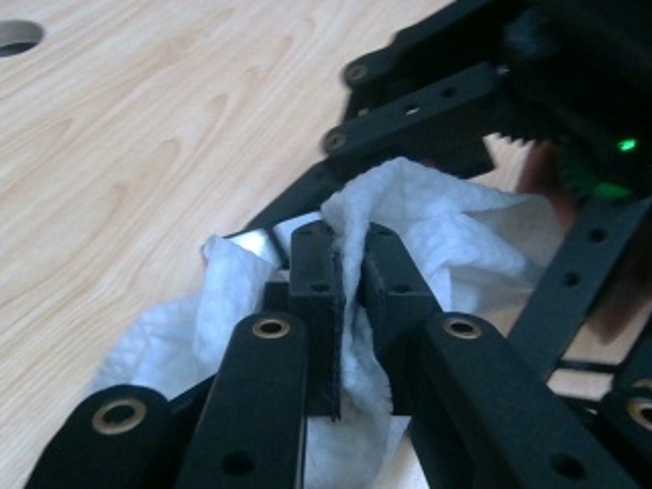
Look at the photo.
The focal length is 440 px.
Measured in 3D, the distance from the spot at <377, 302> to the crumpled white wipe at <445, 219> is 2.6 cm.
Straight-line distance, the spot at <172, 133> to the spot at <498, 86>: 19.4 cm.
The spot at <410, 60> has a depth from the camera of 12.5 cm.
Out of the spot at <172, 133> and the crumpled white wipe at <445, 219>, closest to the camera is the crumpled white wipe at <445, 219>.
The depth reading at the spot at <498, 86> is 11.1 cm.
